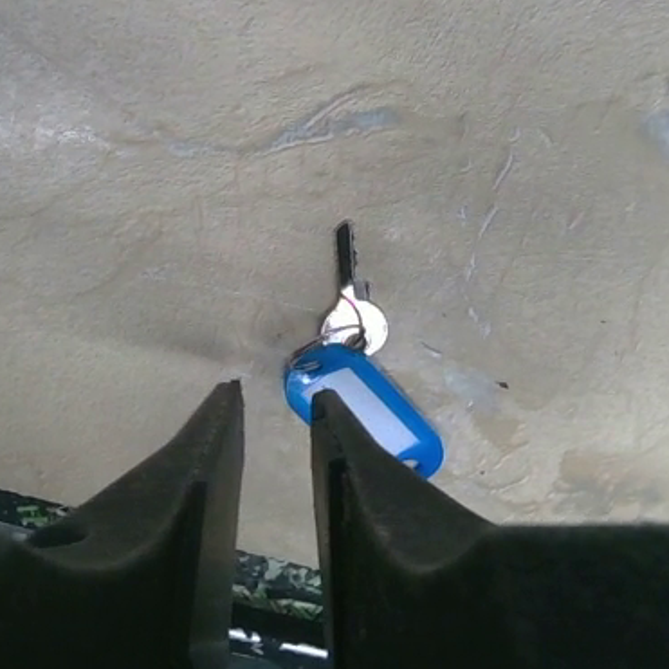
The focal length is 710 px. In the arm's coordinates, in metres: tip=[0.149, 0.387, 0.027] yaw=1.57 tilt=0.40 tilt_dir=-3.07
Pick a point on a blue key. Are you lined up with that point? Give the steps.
Blue key: at (386, 413)
Going straight down, the gripper lands at: (277, 368)
Offset right in the image ≈ 0.026 m
Offset up in the image ≈ -0.011 m
Image right, in the arm's axes = (cos(yaw), sin(yaw)) = (cos(1.57), sin(1.57)) = (0.001, 1.000)
Image up, in the arm's axes = (-sin(yaw), cos(yaw)) = (-1.000, 0.001)
Move = offset right × image right + offset up × image up = 0.026 × (0.001, 1.000) + (-0.011) × (-1.000, 0.001) = (0.011, 0.026) m
New position = tip + move = (0.149, 0.387) + (0.011, 0.026) = (0.160, 0.413) m
Distance to move = √(0.011² + 0.026²) = 0.028 m
Lined up (within 0.02 m)? 0.028 ≥ 0.02, so no
